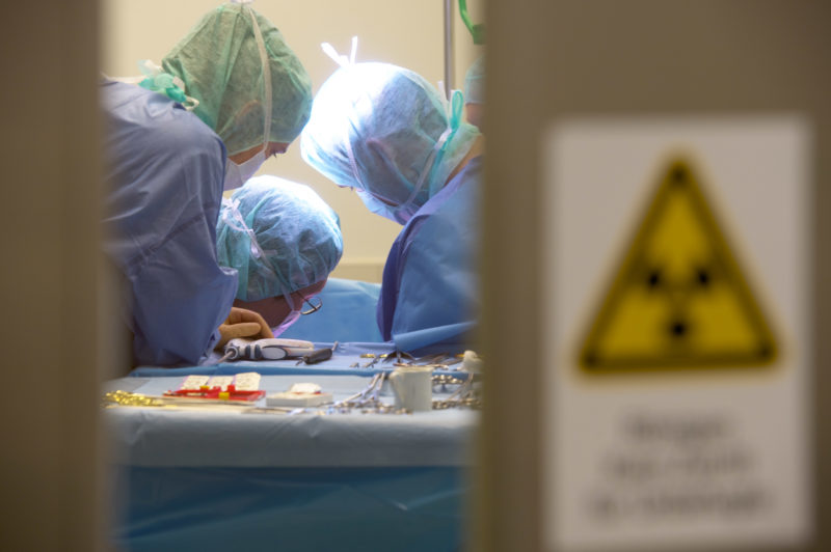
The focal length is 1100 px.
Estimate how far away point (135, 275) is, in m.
1.540
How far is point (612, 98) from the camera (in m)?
0.880
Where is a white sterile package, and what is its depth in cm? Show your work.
Position in the image: (299, 396)
Edge pixels: (266, 399), (330, 393)
Span in pixels = sqrt((330 - 266)^2 + (399 - 393)^2) = 64 px
Physical span: about 8.0 cm
Depth = focal length * physical span / span in pixels = 1100 * 8.0 / 64 = 137.5 cm
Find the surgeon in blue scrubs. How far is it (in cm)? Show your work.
Position in the image: (408, 191)
Edge pixels: (367, 64), (456, 349)
Span in pixels = sqrt((456 - 367)^2 + (349 - 64)^2) = 299 px
Physical span: about 50.5 cm
Depth = focal length * physical span / span in pixels = 1100 * 50.5 / 299 = 185.8 cm
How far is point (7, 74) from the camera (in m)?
0.881
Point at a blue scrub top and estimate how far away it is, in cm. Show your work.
Position in the image: (165, 223)
Edge pixels: (146, 90), (184, 362)
Span in pixels = sqrt((184 - 146)^2 + (362 - 90)^2) = 275 px
Physical span: about 39.0 cm
Depth = focal length * physical span / span in pixels = 1100 * 39.0 / 275 = 156.0 cm
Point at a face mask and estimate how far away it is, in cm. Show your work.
Position in the image: (389, 210)
Edge pixels: (355, 192), (413, 214)
Span in pixels = sqrt((413 - 355)^2 + (214 - 192)^2) = 62 px
Physical span: about 11.7 cm
Depth = focal length * physical span / span in pixels = 1100 * 11.7 / 62 = 207.6 cm
